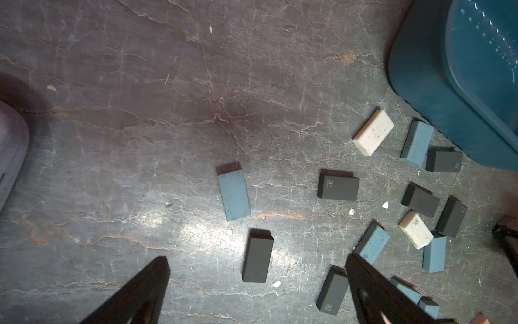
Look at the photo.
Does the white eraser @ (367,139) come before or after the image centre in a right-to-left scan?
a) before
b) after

a)

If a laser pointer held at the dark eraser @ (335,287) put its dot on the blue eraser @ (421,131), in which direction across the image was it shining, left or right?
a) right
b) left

a)

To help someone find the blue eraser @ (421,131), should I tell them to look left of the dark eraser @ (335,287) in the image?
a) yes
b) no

b)

